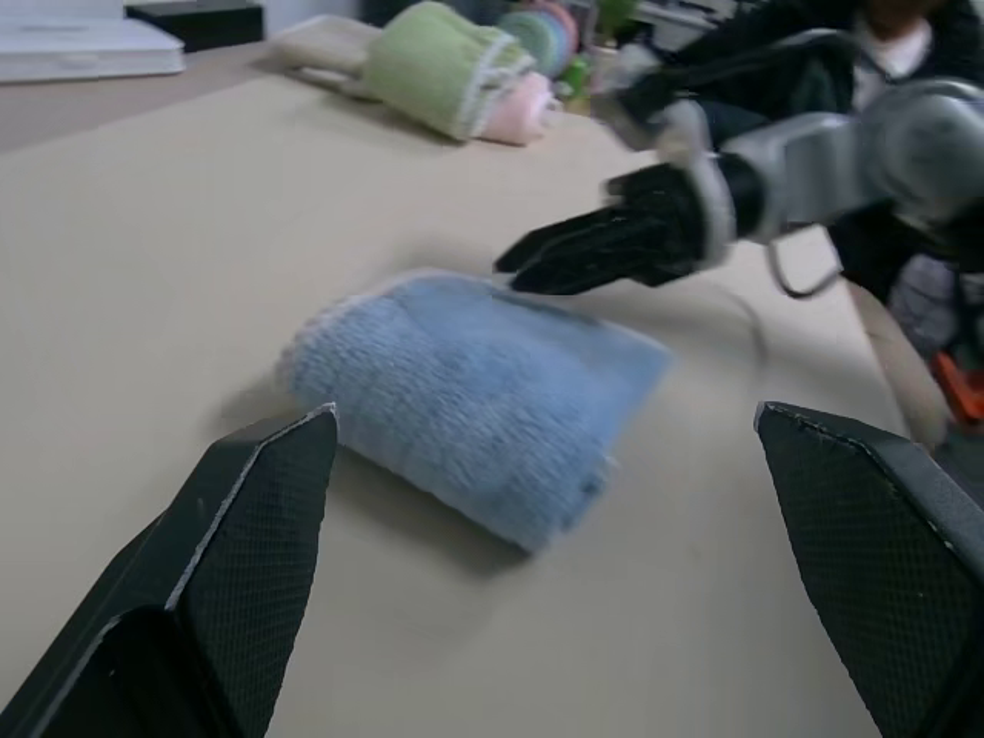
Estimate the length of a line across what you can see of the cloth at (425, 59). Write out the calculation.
True size ≈ 12.5 cm
Edges: (381, 37), (502, 97)
Apparent size = sqrt((502 - 381)^2 + (97 - 37)^2) = 135 px
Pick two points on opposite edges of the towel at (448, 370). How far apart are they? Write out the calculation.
True size ≈ 11.8 cm
Edges: (329, 308), (608, 455)
Apparent size = sqrt((608 - 329)^2 + (455 - 308)^2) = 315 px
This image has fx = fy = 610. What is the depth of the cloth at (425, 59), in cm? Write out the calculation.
Depth = focal length * true size / apparent size = 610 * 12.5 / 135 = 56.5 cm
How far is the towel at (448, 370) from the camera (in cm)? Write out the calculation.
Depth = focal length * true size / apparent size = 610 * 11.8 / 315 = 22.9 cm
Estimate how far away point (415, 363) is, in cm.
22.3
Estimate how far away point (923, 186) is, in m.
0.307
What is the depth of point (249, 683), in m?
0.067
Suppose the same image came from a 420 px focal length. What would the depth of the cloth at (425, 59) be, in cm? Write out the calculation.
Depth = focal length * true size / apparent size = 420 * 12.5 / 135 = 38.9 cm
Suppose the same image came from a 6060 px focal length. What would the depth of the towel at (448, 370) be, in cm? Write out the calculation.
Depth = focal length * true size / apparent size = 6060 * 11.8 / 315 = 227.0 cm
